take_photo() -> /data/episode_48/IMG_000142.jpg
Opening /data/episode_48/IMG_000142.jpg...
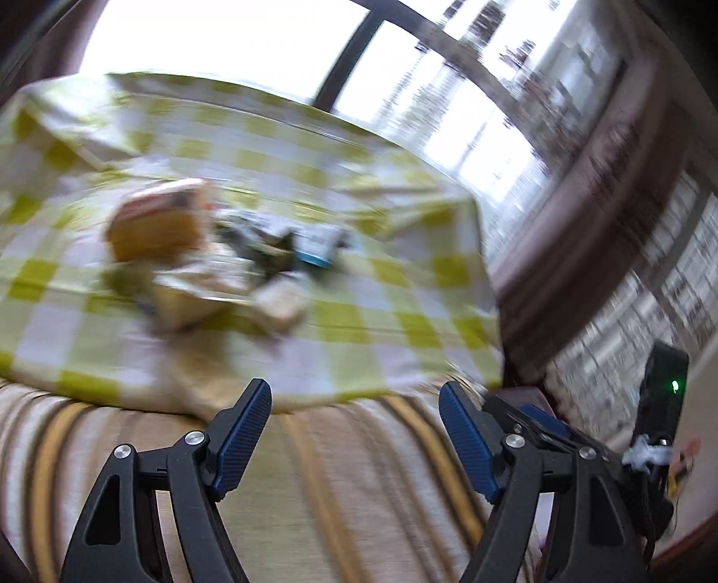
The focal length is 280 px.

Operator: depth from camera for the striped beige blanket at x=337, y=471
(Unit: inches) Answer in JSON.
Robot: {"result_in": 5.5}
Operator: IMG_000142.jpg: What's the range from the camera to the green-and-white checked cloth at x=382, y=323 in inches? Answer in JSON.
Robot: {"result_in": 12.5}
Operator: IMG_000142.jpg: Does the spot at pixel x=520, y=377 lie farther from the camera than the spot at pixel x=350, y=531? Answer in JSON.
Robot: {"result": true}
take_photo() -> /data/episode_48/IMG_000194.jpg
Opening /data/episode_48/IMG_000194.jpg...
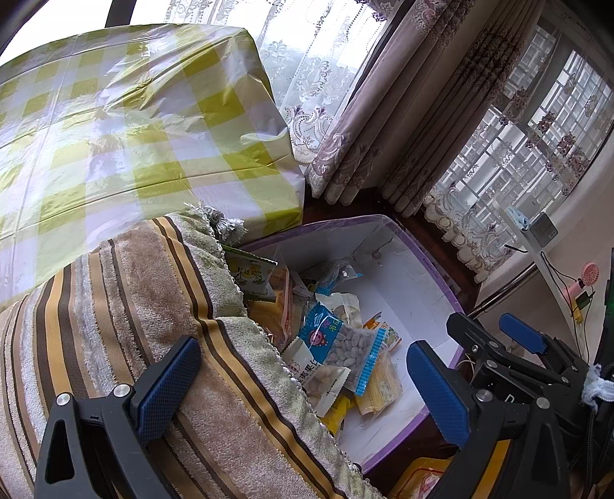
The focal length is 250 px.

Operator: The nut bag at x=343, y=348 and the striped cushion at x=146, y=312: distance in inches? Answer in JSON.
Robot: {"result_in": 8.7}
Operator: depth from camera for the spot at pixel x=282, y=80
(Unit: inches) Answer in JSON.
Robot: {"result_in": 32.0}
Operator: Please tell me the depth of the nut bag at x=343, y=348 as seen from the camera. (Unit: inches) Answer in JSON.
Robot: {"result_in": 10.4}
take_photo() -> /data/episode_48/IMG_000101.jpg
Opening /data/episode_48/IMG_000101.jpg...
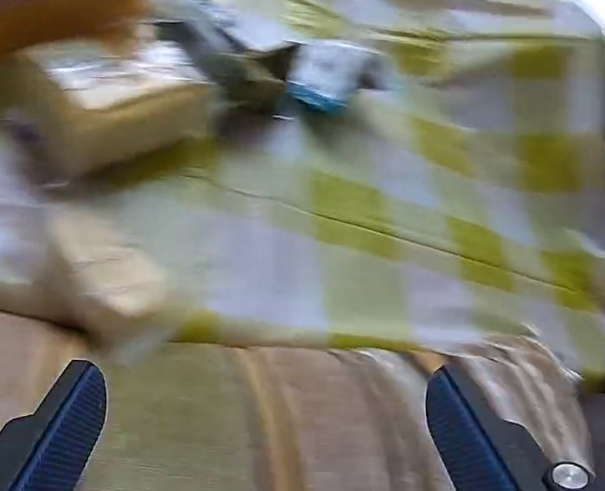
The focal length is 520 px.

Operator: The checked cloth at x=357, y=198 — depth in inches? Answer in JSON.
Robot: {"result_in": 12.3}
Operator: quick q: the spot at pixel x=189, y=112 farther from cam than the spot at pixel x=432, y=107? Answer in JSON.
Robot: {"result": false}
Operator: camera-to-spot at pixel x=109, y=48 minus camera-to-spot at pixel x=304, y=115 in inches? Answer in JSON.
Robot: {"result_in": -4.5}
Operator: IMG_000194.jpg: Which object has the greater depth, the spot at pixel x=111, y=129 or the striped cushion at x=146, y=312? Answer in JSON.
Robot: {"result": "spot at pixel x=111, y=129"}
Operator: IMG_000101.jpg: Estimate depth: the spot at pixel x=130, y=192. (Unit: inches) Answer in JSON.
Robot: {"result_in": 8.9}
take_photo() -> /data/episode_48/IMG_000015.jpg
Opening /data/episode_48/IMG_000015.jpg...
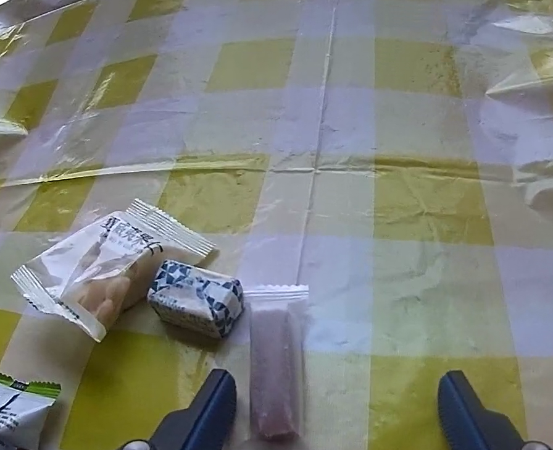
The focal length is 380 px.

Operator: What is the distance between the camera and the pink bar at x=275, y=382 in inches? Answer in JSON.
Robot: {"result_in": 4.4}
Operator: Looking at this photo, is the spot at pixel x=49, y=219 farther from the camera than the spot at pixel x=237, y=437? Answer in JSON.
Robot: {"result": true}
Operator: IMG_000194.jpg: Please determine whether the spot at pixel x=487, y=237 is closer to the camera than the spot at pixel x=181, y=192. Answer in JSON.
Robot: {"result": false}
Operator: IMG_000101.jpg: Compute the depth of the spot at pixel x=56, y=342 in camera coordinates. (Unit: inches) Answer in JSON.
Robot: {"result_in": 6.3}
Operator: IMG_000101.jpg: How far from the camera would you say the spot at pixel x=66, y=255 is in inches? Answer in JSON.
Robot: {"result_in": 6.5}
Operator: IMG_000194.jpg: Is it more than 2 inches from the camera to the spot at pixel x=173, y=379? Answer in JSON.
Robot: {"result": true}
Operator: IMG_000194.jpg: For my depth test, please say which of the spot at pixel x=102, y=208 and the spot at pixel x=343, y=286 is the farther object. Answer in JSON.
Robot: {"result": "spot at pixel x=343, y=286"}
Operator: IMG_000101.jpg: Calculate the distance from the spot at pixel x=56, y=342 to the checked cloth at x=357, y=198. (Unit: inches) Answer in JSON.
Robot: {"result_in": 8.0}
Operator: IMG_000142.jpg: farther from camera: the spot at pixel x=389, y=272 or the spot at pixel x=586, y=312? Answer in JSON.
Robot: {"result": "spot at pixel x=586, y=312"}
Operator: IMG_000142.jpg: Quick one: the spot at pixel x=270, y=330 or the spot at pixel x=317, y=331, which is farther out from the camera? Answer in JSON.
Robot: {"result": "spot at pixel x=317, y=331"}
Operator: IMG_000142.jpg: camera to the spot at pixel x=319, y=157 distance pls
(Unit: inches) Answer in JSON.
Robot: {"result_in": 19.8}
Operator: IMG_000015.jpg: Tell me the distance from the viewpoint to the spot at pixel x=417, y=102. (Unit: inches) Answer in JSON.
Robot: {"result_in": 8.3}
